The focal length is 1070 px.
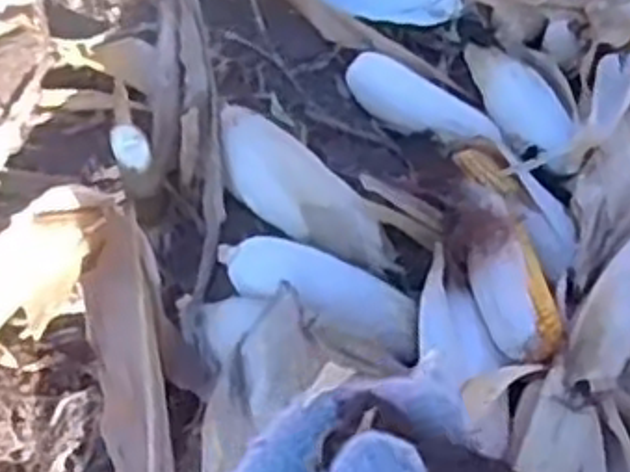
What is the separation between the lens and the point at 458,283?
85.2 cm

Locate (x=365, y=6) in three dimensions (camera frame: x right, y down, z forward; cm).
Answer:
(5.4, -24.5, 112.6)

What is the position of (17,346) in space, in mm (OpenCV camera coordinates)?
(-242, 89, 901)

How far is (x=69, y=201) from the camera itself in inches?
34.76

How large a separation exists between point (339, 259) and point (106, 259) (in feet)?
0.61

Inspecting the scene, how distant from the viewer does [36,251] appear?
0.87 metres

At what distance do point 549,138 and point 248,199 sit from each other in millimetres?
283

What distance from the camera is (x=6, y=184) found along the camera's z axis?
1008 millimetres

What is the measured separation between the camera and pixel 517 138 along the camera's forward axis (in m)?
0.99

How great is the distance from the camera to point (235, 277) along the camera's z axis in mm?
886

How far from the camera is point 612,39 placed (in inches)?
38.87

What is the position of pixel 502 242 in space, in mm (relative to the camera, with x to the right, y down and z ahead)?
(151, 5, 846)

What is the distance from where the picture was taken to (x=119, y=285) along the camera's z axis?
2.764ft

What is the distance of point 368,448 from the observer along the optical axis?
0.29m

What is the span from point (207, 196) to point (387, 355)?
0.701 feet
